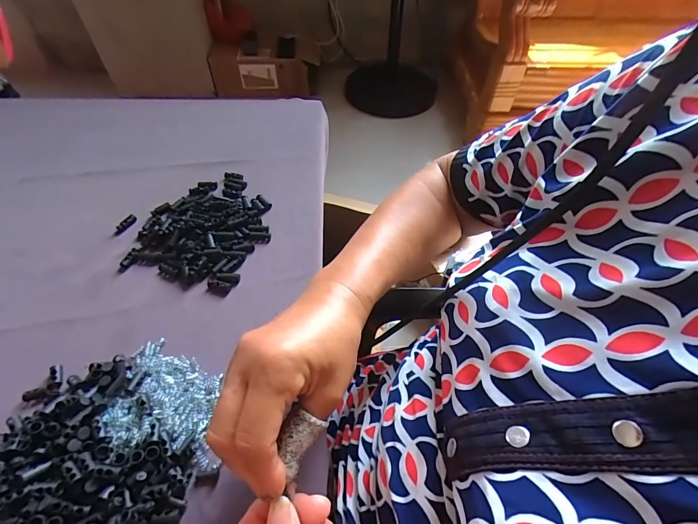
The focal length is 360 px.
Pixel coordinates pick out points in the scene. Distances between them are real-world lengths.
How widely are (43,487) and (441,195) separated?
14.98 inches

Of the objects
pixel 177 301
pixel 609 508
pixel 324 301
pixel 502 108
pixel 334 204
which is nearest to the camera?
pixel 609 508

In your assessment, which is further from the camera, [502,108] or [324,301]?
[502,108]

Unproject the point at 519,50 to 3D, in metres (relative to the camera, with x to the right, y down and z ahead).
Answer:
(0.586, -0.728, 1.231)

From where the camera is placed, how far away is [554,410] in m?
0.167

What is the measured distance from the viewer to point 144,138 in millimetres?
611

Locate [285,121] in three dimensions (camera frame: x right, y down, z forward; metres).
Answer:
(-0.103, -0.230, 0.587)

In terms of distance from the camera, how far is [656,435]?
142 mm

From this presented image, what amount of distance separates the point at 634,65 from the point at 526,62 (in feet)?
4.208

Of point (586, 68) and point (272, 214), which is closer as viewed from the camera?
point (272, 214)

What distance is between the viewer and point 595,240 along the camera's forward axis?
7.92 inches

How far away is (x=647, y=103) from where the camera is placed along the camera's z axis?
0.192m

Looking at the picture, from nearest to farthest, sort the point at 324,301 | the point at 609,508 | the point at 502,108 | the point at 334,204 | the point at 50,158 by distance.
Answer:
1. the point at 609,508
2. the point at 324,301
3. the point at 50,158
4. the point at 334,204
5. the point at 502,108

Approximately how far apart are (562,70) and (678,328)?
1593 mm

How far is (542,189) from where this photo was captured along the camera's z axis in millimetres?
226

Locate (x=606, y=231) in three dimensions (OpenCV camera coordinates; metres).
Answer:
(0.143, -0.017, 0.199)

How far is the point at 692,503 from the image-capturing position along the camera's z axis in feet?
0.417

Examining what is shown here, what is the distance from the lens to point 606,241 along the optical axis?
0.195m

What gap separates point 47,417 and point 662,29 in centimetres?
272.1

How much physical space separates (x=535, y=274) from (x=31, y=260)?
0.508 meters

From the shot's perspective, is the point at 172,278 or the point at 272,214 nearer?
the point at 172,278

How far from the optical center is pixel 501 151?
0.290 metres

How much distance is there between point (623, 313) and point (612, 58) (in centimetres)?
178.0
